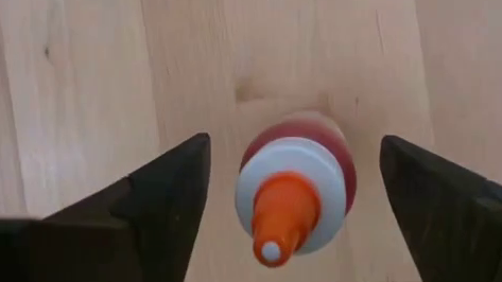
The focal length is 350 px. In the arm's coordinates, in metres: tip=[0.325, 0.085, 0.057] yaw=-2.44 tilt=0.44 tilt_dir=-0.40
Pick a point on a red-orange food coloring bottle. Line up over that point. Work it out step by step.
Red-orange food coloring bottle: at (292, 186)
Spot straight below the gripper: (298, 156)
Gap right in the image ≈ 0.002 m
Gap up in the image ≈ -0.003 m
Image right, in the arm's axes = (cos(yaw), sin(yaw)) = (cos(-2.44), sin(-2.44)) = (-0.764, -0.645)
Image up, in the arm's axes = (-sin(yaw), cos(yaw)) = (0.645, -0.764)
Move = gap right × image right + gap up × image up = 0.002 × (-0.764, -0.645) + (-0.003) × (0.645, -0.764) = (-0.003, 0.001) m
New position = tip + move = (0.325, 0.085) + (-0.003, 0.001) = (0.322, 0.086) m
Length of the move = √((-0.003)² + 0.001²) = 0.003 m
Already lined up (within 0.02 m)? 0.003 < 0.02, so yes
